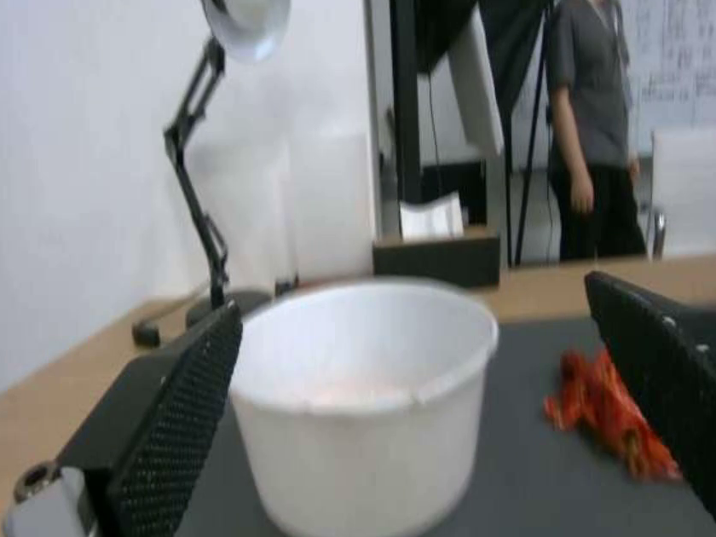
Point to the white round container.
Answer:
(364, 405)

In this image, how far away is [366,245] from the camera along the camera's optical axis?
0.850 metres

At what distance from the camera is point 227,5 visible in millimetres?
567

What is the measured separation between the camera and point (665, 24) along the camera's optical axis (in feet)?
7.183

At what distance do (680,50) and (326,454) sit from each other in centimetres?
284.5

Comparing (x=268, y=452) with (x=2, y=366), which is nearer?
(x=268, y=452)

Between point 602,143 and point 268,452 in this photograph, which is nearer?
point 268,452

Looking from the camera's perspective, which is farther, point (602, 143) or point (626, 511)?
point (602, 143)

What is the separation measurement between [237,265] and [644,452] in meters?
0.753

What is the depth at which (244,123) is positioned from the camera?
2.756ft

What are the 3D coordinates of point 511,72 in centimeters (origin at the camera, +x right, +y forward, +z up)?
(50.9, 134.8, 48.6)

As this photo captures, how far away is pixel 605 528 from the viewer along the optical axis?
290 millimetres

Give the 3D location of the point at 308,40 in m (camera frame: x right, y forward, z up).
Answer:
(-0.095, 0.811, 0.334)

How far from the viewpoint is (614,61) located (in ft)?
5.296

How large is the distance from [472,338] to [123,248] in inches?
31.28

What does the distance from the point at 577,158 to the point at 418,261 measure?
1.188m

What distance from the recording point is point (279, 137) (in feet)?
2.761

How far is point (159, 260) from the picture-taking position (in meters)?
0.899
